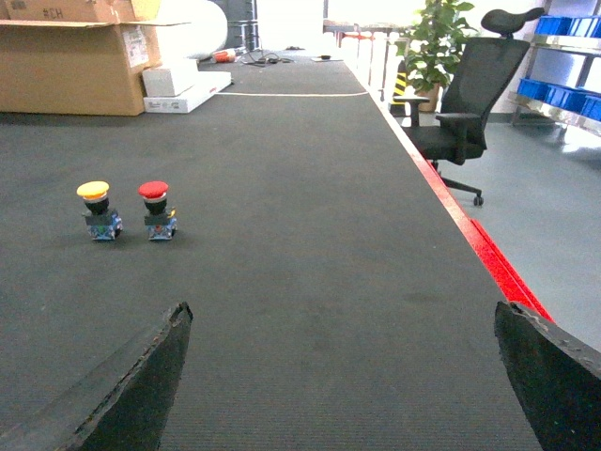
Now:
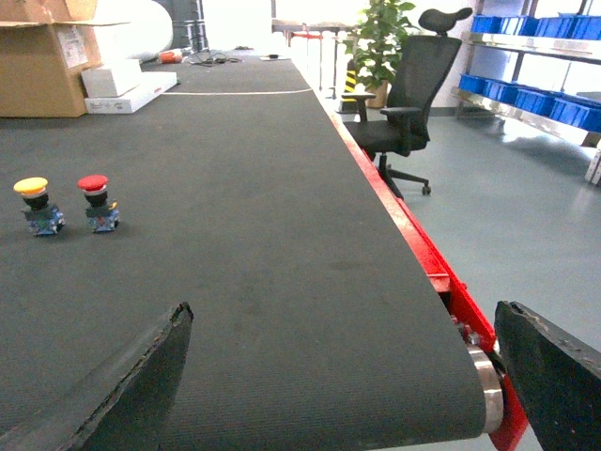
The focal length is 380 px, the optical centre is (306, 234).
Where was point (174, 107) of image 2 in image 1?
[228, 108]
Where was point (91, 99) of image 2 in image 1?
[150, 98]
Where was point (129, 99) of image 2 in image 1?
[185, 98]
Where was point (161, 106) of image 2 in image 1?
[215, 106]
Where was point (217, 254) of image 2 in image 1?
[278, 274]
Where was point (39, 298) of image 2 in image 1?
[97, 312]
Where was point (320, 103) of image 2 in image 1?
[378, 108]
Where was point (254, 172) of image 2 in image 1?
[312, 181]
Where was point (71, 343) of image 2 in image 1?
hidden
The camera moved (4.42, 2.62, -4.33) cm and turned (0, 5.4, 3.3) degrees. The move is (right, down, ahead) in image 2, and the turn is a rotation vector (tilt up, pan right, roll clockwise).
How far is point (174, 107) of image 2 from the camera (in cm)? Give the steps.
In image 1: (228, 108)
Lens distortion: small
Corrected for the turn = (228, 108) rotated by (0, -5.4, -3.3) degrees = (182, 111)
Parallax in x = 182 - 174 = 8 px, too small to triangulate
Depth ≈ 123.3 cm
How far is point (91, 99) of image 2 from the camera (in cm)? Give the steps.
In image 1: (150, 98)
Lens distortion: small
Corrected for the turn = (150, 98) rotated by (0, -5.4, -3.3) degrees = (98, 102)
Parallax in x = 98 - 91 = 7 px, too small to triangulate
Depth ≈ 113.4 cm
